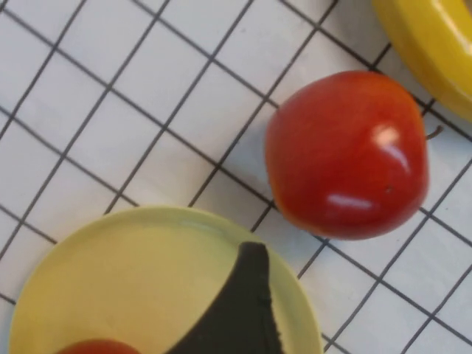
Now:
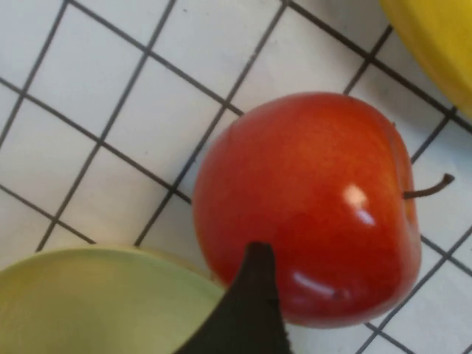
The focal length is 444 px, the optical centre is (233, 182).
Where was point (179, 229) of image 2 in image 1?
[224, 198]
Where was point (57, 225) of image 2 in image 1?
[120, 198]
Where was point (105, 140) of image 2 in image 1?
[169, 126]
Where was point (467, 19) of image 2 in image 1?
[442, 34]
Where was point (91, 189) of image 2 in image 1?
[153, 166]
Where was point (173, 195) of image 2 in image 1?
[218, 170]
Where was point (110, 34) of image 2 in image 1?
[182, 45]
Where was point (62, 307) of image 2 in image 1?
[117, 269]
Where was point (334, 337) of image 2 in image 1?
[345, 288]
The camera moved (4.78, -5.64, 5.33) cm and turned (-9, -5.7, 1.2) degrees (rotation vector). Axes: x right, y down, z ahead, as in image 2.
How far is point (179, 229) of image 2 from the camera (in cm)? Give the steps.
Same point in image 1: (224, 198)
Lens distortion: small
With the camera's turn undone = (224, 198) rotated by (9, 5.7, -1.2) degrees = (268, 128)
Parallax in y = 128 - 229 = -101 px
Pixels from centre = 128 - 182 = -54 px
Depth = (focal length * move down - pixels from centre * move ahead) / parallax = (444 * (-5.64) - (-54) * 5.33) / (-101) = (-2504.16 - (-287.82)) / (-101) = -2216.34 / (-101) = 21.9 cm
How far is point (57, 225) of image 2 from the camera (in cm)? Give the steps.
Same point in image 1: (120, 198)
Lens distortion: small
With the camera's turn undone = (120, 198) rotated by (9, 5.7, -1.2) degrees = (165, 130)
Parallax in x = 165 - 57 = 108 px
Pixels from centre = 165 - 233 = -68 px
Depth = (focal length * move right - pixels from centre * move ahead) / parallax = (444 * 4.78 - (-68) * 5.33) / 108 = (2122.32 - (-362.44)) / 108 = 2484.76 / 108 = 23.0 cm
